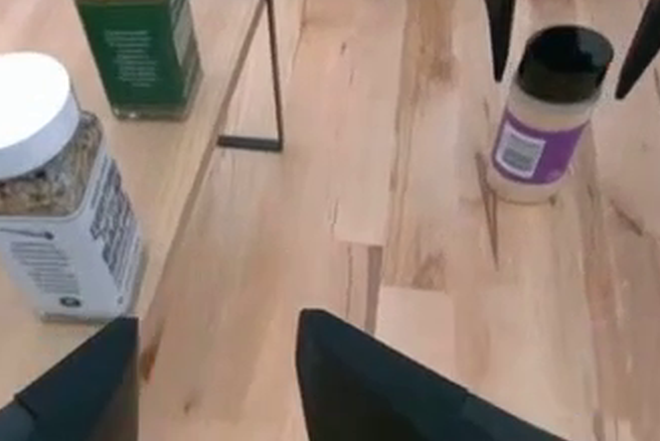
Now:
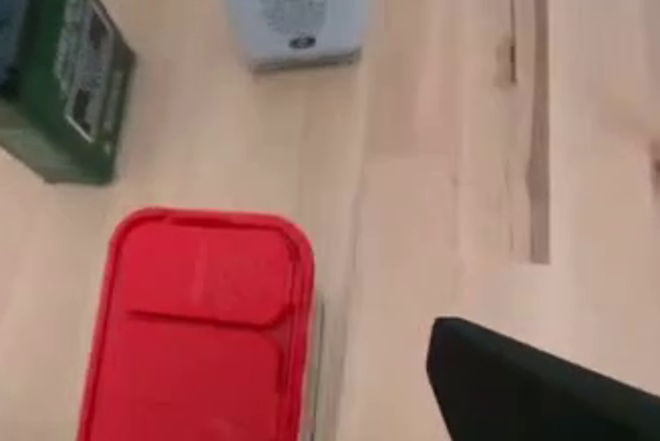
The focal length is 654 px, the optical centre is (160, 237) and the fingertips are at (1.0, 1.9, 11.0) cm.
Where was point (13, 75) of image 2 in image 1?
out of view
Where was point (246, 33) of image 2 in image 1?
[24, 287]
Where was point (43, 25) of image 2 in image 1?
out of view
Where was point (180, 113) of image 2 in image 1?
out of view
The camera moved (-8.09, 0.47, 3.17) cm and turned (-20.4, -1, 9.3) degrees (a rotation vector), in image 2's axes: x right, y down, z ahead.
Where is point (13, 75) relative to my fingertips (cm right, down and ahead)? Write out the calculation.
In image 1: out of view, so can't triangulate
Depth ≈ 17.5 cm
Right of the camera = (x - centre x) · depth / focal length = (13 - 160) · 17.5 / 654 = -3.9 cm
Down from the camera = (y - centre y) · depth / focal length = (75 - 237) · 17.5 / 654 = -4.3 cm
Offset = (right, down, depth) - fingertips = (-3.9, -4.3, 17.5) - (1.0, 1.9, 11.0) = (-4.9, -6.2, 6.5) cm
Between the fingers? no
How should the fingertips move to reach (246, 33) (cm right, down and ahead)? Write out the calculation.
In image 1: (24, 287)
Lens distortion: small
Without the rotation = (24, 287) rotated by (20.4, 1, -9.3) degrees = (23, 72)
Disparity in x = 23 - 246 = -223 px
Pixels from centre = 23 - 160 = -137 px
Depth = (focal length · move right - pixels from centre · move ahead) / disparity = (654 · (-8.09) - (-137) · 3.17) / (-223) = (-5290.86 - (-434.29)) / (-223) = -4856.57 / (-223) = 21.8 cm
Right of the camera = (x - centre x) · depth / focal length = (246 - 160) · 21.8 / 654 = 2.9 cm
Down from the camera = (y - centre y) · depth / focal length = (33 - 237) · 21.8 / 654 = -6.8 cm
Offset = (right, down, depth) - fingertips = (2.9, -6.8, 21.8) - (1.0, 1.9, 11.0) = (1.9, -8.7, 10.8) cm
Between the fingers? no
